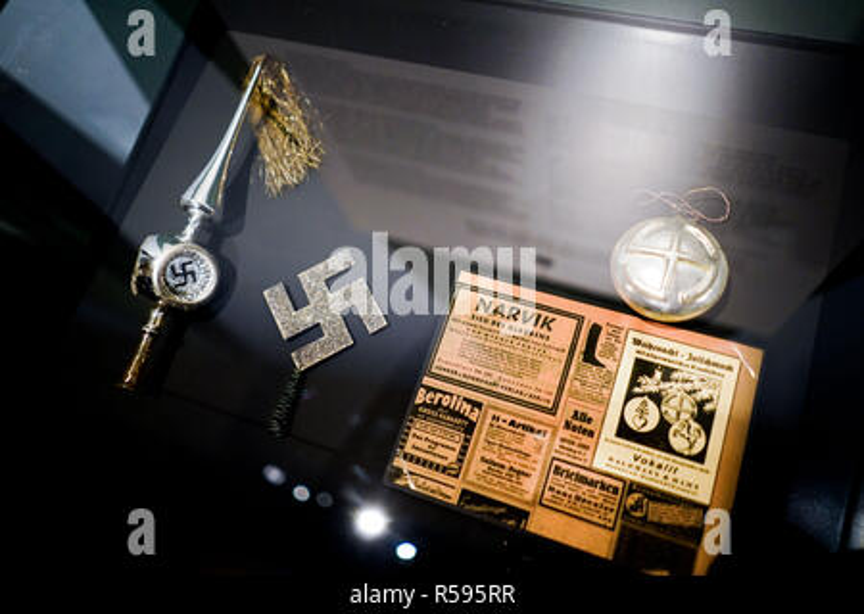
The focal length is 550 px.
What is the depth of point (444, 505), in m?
0.37
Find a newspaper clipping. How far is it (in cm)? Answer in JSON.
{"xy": [578, 423], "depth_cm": 36.7}
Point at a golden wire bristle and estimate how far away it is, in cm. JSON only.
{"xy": [283, 129], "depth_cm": 45.7}
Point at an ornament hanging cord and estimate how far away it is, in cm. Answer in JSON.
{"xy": [688, 202], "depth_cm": 40.1}
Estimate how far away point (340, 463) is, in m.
0.38
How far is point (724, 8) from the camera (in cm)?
40.6
